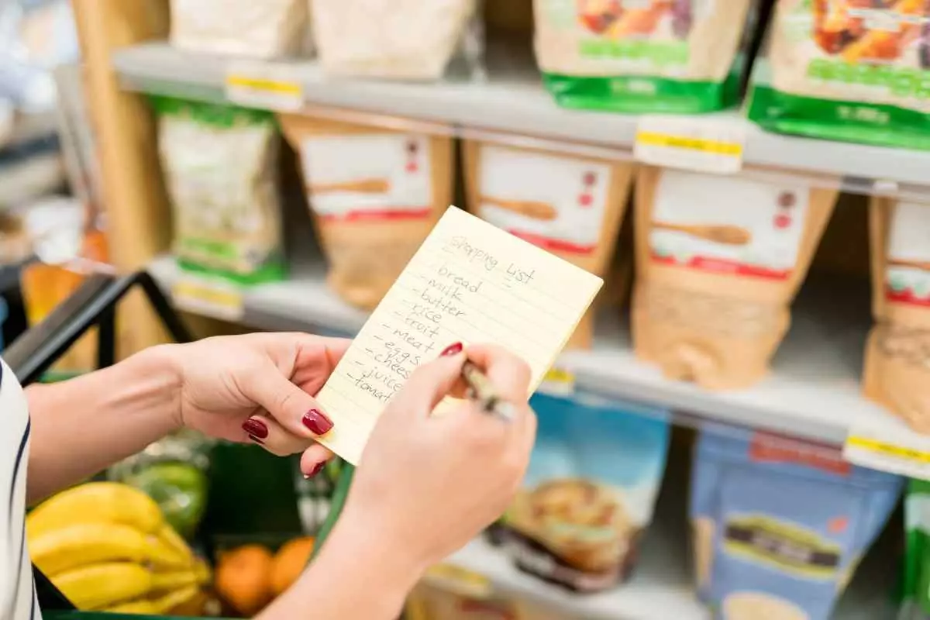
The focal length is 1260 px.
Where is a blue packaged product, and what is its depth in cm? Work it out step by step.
Pixel: (587, 490)
Endpoints: (553, 582), (617, 401)
Span in the image = sqrt((617 - 553)^2 + (582 - 401)^2) = 192 px
Physical span ≈ 21.1 cm
Distance from the camera = focal length * physical span / span in the image = 1260 * 21.1 / 192 = 138.5 cm
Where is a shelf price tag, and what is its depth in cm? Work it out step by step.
Pixel: (691, 142)
Endpoints: (636, 139), (743, 147)
Span in the image = sqrt((743 - 636)^2 + (147 - 139)^2) = 107 px
Physical span ≈ 9.6 cm
Distance from the camera = focal length * physical span / span in the image = 1260 * 9.6 / 107 = 113.0 cm
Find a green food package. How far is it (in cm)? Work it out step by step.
Pixel: (222, 187)
Endpoints: (198, 102), (248, 283)
Span in the image = sqrt((248 - 198)^2 + (283 - 102)^2) = 188 px
Physical span ≈ 21.1 cm
Distance from the camera = focal length * physical span / span in the image = 1260 * 21.1 / 188 = 141.4 cm
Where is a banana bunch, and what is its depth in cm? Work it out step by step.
Pixel: (113, 551)
Endpoints: (29, 514), (201, 590)
Span in the image = sqrt((201 - 29)^2 + (590 - 514)^2) = 188 px
Physical span ≈ 17.2 cm
Distance from the camera = focal length * physical span / span in the image = 1260 * 17.2 / 188 = 115.3 cm
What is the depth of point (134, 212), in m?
1.51
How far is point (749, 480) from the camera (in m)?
1.29
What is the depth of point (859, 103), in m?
1.07
